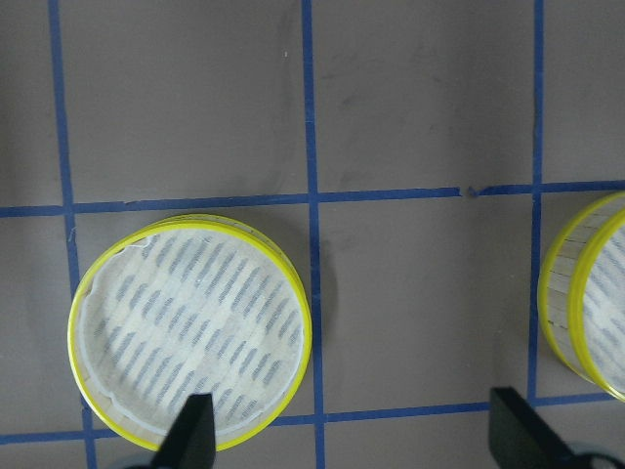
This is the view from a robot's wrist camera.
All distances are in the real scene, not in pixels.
point x=35, y=398 to point x=494, y=143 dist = 22 inches
point x=187, y=331 z-depth = 17 inches
camera-to-point x=404, y=44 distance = 18 inches
distance from point x=373, y=143 to point x=312, y=100 = 3 inches
point x=494, y=143 z distance from camera = 19 inches
dist point x=187, y=331 to point x=404, y=44 = 14 inches
